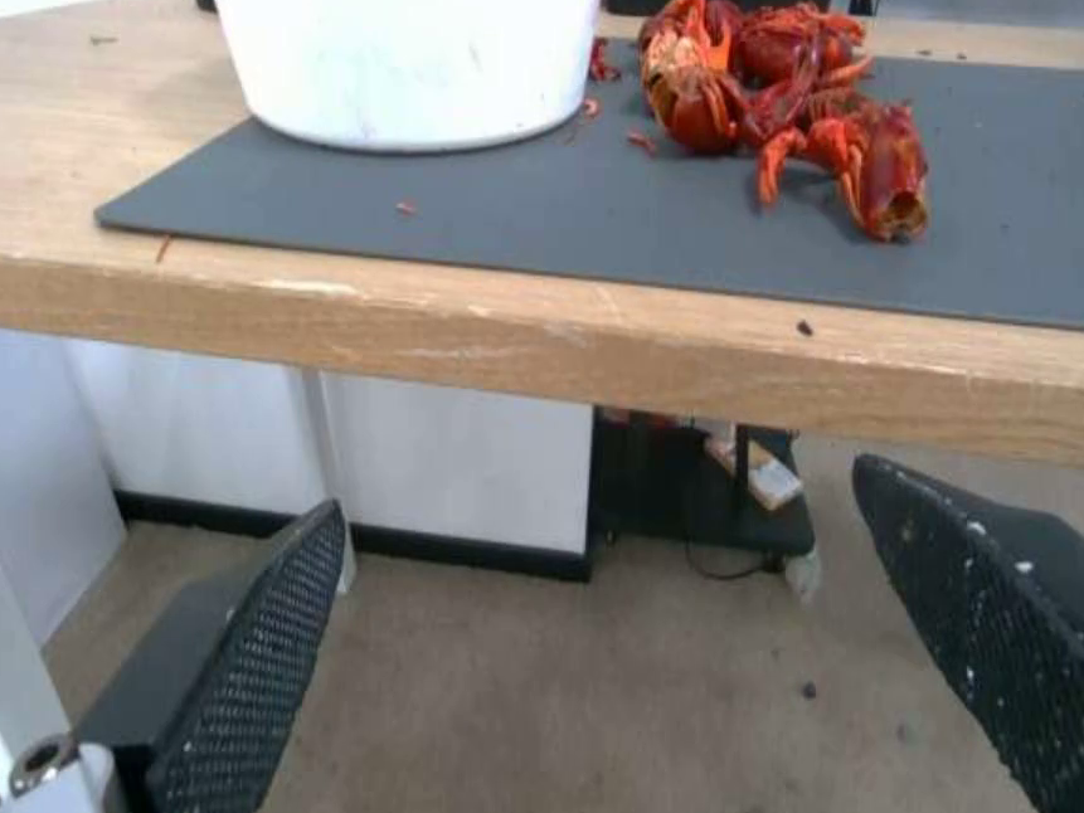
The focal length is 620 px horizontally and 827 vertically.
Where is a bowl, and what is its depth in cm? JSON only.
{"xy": [407, 59], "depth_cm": 25.9}
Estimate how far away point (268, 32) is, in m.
0.264
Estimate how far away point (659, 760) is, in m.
0.949
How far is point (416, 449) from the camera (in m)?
1.108
